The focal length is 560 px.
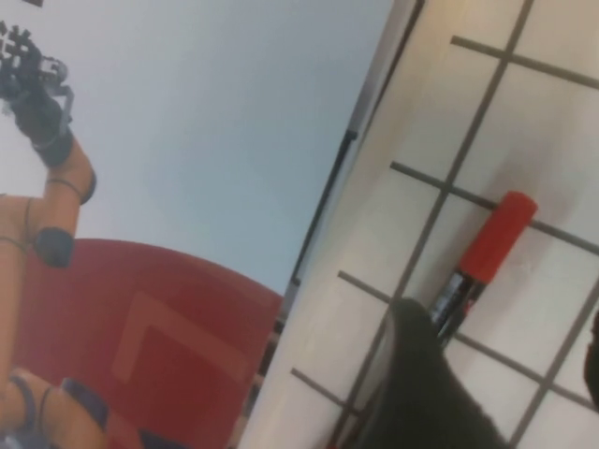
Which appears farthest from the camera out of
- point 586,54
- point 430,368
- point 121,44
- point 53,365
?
point 53,365

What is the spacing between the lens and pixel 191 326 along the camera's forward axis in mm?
171

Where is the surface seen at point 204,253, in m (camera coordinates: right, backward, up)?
(-0.026, -0.167, -0.007)

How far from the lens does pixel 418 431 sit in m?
0.071

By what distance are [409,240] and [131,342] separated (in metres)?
0.095

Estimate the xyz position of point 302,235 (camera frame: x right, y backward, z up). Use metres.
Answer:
(0.003, -0.153, -0.001)

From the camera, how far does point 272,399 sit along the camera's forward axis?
206mm

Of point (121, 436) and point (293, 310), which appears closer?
point (293, 310)

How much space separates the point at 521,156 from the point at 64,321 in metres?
0.156

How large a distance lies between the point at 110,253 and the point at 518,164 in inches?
5.04

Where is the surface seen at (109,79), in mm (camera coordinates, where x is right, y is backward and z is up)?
(-57, -179, 48)

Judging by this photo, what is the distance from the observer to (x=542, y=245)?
0.163m

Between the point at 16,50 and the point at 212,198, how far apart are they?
93 millimetres

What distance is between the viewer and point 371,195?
17.9cm

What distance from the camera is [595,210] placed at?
0.156m

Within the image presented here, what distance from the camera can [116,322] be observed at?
0.184m

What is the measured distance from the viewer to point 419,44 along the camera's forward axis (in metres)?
0.148

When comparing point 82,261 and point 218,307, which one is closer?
point 218,307

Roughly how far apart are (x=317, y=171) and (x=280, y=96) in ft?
0.075

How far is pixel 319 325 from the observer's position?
0.196 meters

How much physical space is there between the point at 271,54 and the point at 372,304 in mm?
87

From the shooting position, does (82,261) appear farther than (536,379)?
Yes

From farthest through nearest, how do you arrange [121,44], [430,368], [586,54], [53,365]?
1. [53,365]
2. [121,44]
3. [586,54]
4. [430,368]
